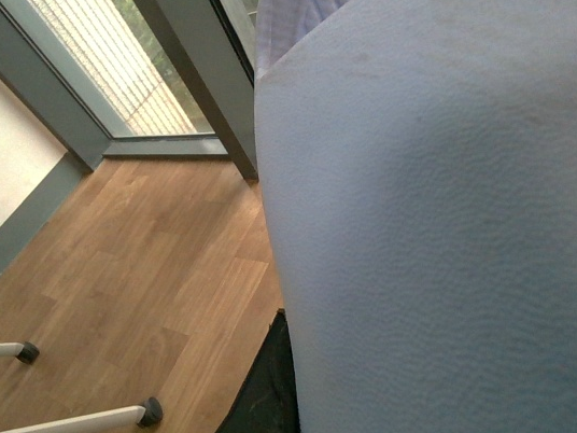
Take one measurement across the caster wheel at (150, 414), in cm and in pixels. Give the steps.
Physical size ~ 5.0 cm
Endpoints: (150, 397), (150, 425)
Size in pixels = 425 - 397 = 28 px
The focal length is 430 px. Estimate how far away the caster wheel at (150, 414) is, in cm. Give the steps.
Distance = focal length * physical size / size in pixels = 430 * 5.0 / 28 = 76.8 cm
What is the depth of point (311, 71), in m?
0.069
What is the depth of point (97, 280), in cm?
116.6
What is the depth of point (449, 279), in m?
0.060
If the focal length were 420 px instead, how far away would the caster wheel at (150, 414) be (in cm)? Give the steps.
Distance = focal length * physical size / size in pixels = 420 * 5.0 / 28 = 75.0 cm
